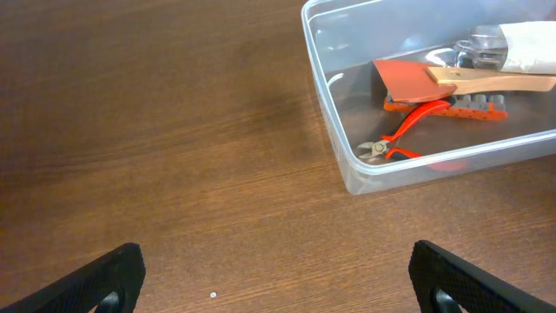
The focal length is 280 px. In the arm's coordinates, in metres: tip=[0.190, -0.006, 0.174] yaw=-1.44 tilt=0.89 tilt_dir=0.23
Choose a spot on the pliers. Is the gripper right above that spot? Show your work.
Pliers: at (394, 153)
Spot straight below the gripper: (303, 276)
Offset right in the image ≈ 0.098 m
Offset up in the image ≈ 0.118 m
Image right, in the arm's axes = (cos(yaw), sin(yaw)) = (cos(-1.44), sin(-1.44)) = (0.130, -0.991)
Image up, in the arm's axes = (-sin(yaw), cos(yaw)) = (0.991, 0.130)
Move = offset right × image right + offset up × image up = 0.098 × (0.130, -0.991) + 0.118 × (0.991, 0.130) = (0.130, -0.082) m
New position = tip + move = (0.190, -0.006) + (0.130, -0.082) = (0.320, -0.088) m
Distance to move = √(0.130² + (-0.082)²) = 0.154 m
Lined up (within 0.02 m)? 0.154 ≥ 0.02, so no
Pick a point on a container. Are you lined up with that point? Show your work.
Container: at (360, 31)
Spot straight below the gripper: (303, 276)
Offset right in the image ≈ 0.070 m
Offset up in the image ≈ 0.240 m
Image right, in the arm's axes = (cos(yaw), sin(yaw)) = (cos(-1.44), sin(-1.44)) = (0.130, -0.991)
Image up, in the arm's axes = (-sin(yaw), cos(yaw)) = (0.991, 0.130)
Move = offset right × image right + offset up × image up = 0.070 × (0.130, -0.991) + 0.240 × (0.991, 0.130) = (0.247, -0.038) m
New position = tip + move = (0.190, -0.006) + (0.247, -0.038) = (0.437, -0.044) m
Distance to move = √(0.247² + (-0.038)²) = 0.250 m
Lined up (within 0.02 m)? 0.250 ≥ 0.02, so no
